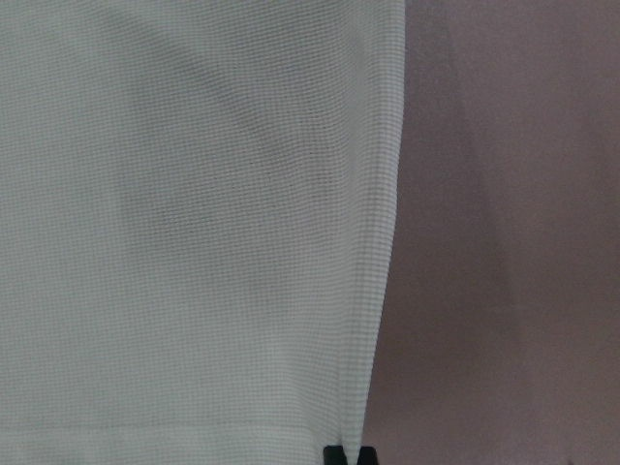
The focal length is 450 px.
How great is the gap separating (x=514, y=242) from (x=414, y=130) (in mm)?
66

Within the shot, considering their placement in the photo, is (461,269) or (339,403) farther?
(461,269)

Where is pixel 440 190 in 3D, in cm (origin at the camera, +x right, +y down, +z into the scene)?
(5.7, -1.8, 19.8)

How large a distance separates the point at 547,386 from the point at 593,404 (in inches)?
0.79

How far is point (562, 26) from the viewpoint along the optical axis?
193 millimetres

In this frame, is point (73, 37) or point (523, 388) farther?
point (73, 37)

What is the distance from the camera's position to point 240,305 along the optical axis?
0.207 metres

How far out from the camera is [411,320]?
200 mm

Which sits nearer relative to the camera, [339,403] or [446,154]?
[339,403]

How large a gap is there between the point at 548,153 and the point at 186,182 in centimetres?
16.2

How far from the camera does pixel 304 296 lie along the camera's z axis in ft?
0.661

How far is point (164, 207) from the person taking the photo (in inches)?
8.32

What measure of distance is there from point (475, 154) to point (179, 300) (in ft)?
0.491

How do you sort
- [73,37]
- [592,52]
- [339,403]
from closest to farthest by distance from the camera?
[339,403]
[592,52]
[73,37]

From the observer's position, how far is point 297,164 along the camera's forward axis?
0.203m

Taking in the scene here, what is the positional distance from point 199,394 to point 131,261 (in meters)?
0.071

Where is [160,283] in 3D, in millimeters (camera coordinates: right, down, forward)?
(-71, 25, 211)

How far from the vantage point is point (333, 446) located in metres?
0.153

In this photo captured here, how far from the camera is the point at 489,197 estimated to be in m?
0.196

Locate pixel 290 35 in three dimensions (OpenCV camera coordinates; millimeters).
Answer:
(-10, -90, 205)

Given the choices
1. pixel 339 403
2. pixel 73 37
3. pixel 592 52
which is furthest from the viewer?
pixel 73 37

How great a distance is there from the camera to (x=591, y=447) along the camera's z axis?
191 mm

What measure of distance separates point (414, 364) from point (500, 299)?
47mm
